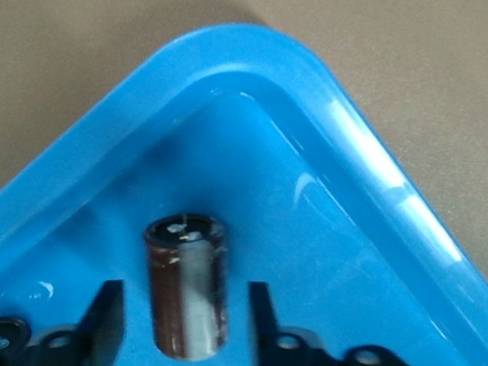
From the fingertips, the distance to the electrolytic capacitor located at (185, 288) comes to two centimetres.
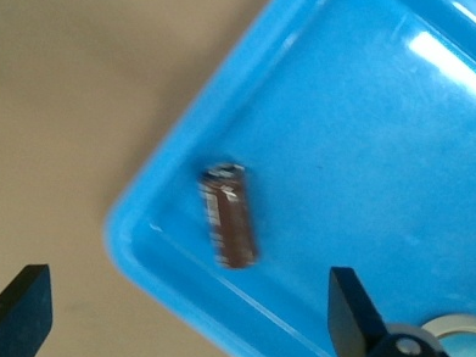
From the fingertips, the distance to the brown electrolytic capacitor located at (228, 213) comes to twelve centimetres.
